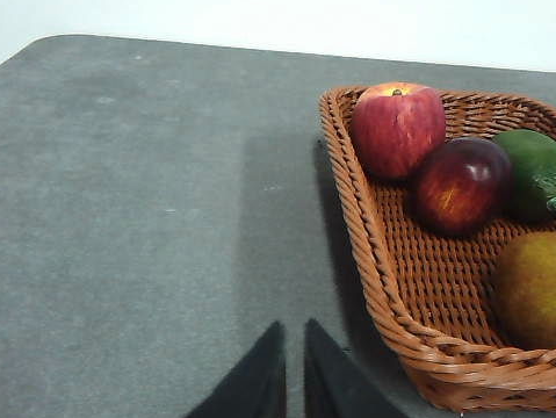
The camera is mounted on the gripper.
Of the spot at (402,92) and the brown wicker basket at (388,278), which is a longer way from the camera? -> spot at (402,92)
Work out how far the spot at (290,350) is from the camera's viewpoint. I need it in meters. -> 0.267
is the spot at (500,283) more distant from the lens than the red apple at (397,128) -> No.
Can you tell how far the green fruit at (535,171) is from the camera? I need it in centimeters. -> 33.9
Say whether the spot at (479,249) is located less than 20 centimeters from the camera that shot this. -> No.
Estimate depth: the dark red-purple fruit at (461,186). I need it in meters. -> 0.317
